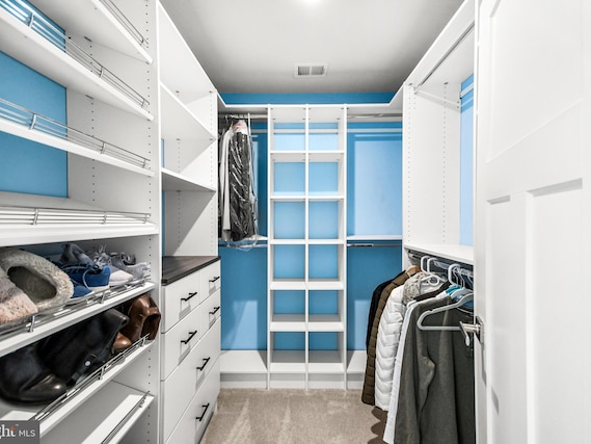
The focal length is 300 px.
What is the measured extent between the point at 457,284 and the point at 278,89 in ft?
7.28

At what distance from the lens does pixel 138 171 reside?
4.01 feet

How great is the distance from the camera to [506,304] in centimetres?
79

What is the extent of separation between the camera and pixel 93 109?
134cm

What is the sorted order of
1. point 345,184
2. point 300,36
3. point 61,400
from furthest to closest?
point 345,184 → point 300,36 → point 61,400

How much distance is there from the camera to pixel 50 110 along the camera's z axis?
1.28m

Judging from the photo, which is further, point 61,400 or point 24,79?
point 24,79

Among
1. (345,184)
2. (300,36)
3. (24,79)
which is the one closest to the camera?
(24,79)

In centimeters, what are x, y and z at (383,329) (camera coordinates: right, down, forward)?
(47, 57, 161)

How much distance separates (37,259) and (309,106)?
206 centimetres

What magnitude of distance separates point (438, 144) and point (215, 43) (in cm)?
175

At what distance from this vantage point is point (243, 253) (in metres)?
2.85

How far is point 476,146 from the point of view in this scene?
3.40ft

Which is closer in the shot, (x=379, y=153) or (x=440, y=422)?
(x=440, y=422)

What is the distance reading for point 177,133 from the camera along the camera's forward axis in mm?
2233

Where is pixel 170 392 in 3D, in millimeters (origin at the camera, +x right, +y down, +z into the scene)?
(-569, 780, 1401)

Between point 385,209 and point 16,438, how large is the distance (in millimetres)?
2687

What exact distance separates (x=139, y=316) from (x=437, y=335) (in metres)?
1.26

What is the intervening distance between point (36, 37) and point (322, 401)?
99.2 inches

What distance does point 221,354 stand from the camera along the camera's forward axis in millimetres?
2779

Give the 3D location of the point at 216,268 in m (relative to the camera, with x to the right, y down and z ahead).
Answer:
(-0.56, 0.33, 2.19)

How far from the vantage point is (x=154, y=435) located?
1324mm

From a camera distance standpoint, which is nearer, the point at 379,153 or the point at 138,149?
the point at 138,149
